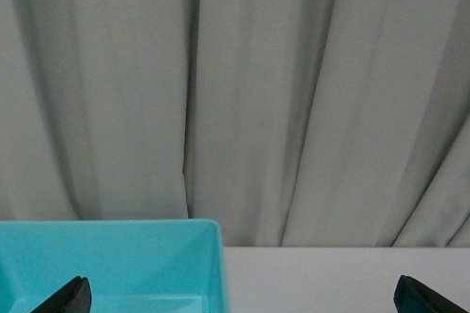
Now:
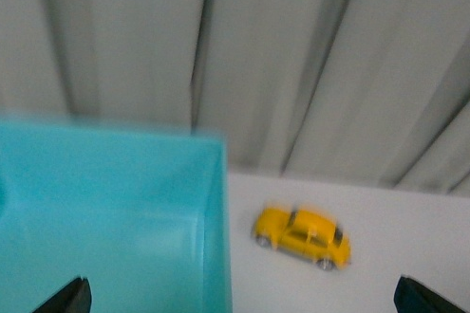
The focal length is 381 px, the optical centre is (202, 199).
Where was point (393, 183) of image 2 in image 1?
[390, 242]
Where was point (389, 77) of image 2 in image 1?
[366, 145]
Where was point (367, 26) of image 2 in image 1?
[337, 104]
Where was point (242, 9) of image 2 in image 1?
[222, 102]
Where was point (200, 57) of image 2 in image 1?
[190, 145]
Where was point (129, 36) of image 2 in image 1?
[123, 134]
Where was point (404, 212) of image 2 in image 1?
[406, 270]
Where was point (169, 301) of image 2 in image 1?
out of view
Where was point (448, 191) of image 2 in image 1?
[446, 244]
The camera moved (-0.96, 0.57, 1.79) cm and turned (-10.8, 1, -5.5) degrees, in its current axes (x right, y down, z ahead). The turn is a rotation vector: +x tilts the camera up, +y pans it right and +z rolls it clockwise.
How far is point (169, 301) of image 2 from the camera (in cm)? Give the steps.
Match in image 1: out of view, so can't triangulate
Estimated depth: about 35.1 cm
